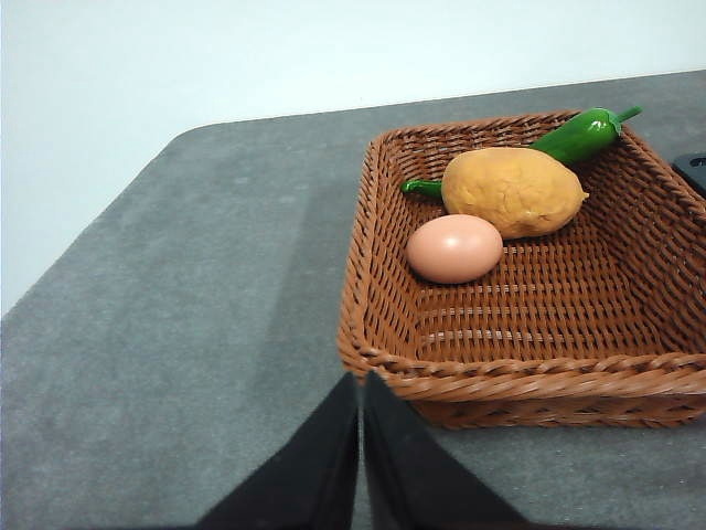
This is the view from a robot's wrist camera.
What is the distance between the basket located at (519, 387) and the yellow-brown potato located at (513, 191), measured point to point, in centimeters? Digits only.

16.6

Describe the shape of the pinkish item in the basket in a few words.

Smooth, rounded egg shape

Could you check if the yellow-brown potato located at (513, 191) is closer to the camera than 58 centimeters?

yes

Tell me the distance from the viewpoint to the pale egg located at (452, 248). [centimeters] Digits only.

30.3

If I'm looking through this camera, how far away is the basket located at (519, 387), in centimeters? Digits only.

18.9

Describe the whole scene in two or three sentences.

A brown woven basket sits on a grey surface, with a plain pale background behind it. Inside are a pinkish egg-shaped item, a lumpy yellow-brown item that looks like a potato, and glossy green produce partly hidden behind it. Dark gripper parts show at the bottom of the view, and part of a dark object is visible at the right edge.

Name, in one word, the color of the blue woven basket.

Brown

